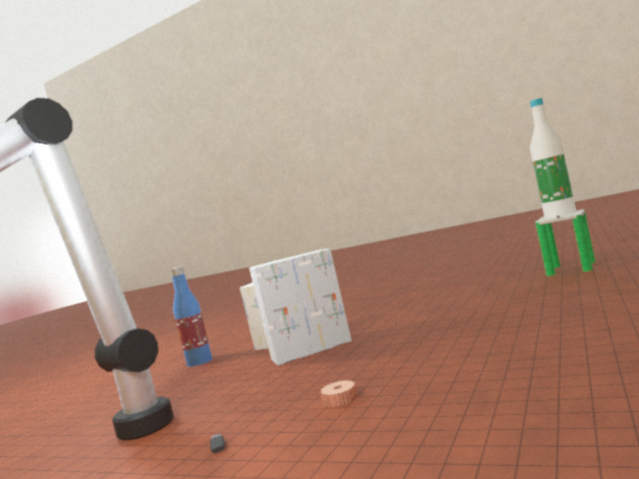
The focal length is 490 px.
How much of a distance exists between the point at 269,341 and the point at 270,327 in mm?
45

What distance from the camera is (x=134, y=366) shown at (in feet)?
2.49

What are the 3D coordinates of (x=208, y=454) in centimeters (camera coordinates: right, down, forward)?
(-14.3, 27.8, 63.3)

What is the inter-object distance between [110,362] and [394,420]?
1.463ft

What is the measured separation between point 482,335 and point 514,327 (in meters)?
0.06

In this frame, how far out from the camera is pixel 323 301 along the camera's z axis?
1.01 metres

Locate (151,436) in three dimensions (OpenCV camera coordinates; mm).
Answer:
(-254, 300, 749)

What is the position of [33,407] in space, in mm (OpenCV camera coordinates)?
(-640, 378, 1119)

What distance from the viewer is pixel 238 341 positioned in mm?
1306

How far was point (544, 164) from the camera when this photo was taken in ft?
3.91

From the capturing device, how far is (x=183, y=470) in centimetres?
60.4

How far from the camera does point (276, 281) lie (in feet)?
3.21

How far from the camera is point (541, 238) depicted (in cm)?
118.7

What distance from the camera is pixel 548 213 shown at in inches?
47.69

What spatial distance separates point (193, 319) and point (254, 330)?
143 millimetres

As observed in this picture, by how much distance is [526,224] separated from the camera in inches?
100.11

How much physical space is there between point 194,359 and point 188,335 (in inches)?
2.28

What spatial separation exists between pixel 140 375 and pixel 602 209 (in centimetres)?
239.0
